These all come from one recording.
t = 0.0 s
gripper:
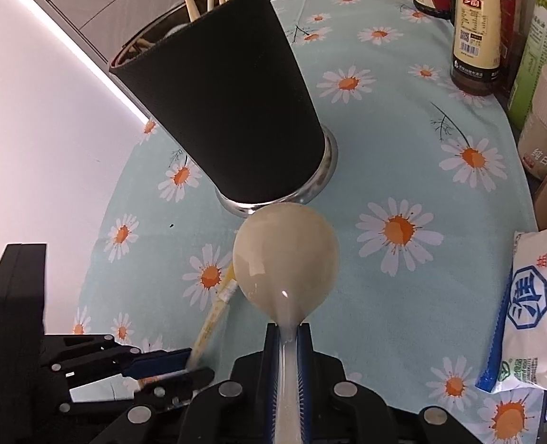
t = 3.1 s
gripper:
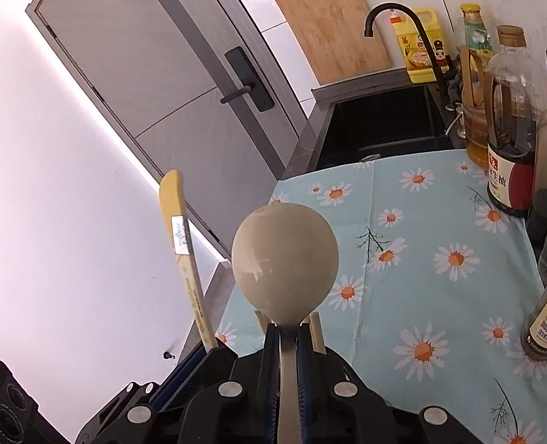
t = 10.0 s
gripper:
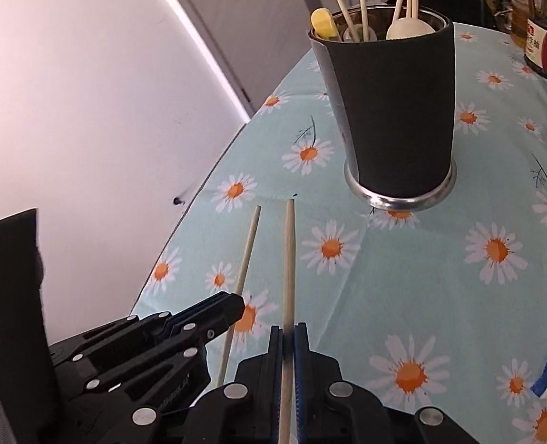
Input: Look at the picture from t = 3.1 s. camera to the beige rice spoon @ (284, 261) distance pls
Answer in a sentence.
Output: The range from the camera to the beige rice spoon @ (284, 261) is 104 millimeters.
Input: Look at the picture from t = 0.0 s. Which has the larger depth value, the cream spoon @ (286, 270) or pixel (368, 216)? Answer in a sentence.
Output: Given the cream spoon @ (286, 270) and pixel (368, 216), the farther one from the lens is pixel (368, 216).
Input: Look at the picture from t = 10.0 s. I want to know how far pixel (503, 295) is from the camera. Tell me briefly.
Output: The scene depth at pixel (503, 295) is 178 millimeters.
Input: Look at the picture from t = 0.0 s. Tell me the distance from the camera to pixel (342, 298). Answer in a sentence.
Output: Seen from the camera, pixel (342, 298) lies at a depth of 192 millimeters.
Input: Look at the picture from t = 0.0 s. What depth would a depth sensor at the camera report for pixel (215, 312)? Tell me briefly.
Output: The camera's distance to pixel (215, 312) comes out to 215 millimeters.
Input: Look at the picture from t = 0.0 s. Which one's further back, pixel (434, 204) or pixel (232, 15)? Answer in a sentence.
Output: Ranking pixel (434, 204) and pixel (232, 15) by depth, the farther comes out as pixel (434, 204).
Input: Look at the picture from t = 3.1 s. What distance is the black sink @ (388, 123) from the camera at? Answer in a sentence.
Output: Seen from the camera, the black sink @ (388, 123) lies at a depth of 870 millimeters.
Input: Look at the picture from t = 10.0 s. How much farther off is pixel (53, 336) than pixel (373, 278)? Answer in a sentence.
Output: The additional distance from the camera to pixel (53, 336), beyond pixel (373, 278), is 878 millimeters.
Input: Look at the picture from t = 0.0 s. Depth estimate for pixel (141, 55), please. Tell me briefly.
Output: Pixel (141, 55) appears at a camera distance of 119 millimeters.
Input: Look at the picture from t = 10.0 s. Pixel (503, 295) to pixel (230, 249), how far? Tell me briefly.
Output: The 3D distance between pixel (503, 295) and pixel (230, 249) comes to 268 millimeters.
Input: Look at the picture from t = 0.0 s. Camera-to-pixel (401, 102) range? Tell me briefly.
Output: The z-distance from the camera to pixel (401, 102) is 254 millimeters.
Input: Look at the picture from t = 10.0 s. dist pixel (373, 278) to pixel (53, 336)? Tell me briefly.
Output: As the crow flies, pixel (373, 278) to pixel (53, 336) is 1600 millimeters.
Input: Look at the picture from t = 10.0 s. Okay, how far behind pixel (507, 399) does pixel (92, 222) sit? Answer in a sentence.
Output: Compared with pixel (507, 399), pixel (92, 222) is farther from the lens by 1113 millimeters.
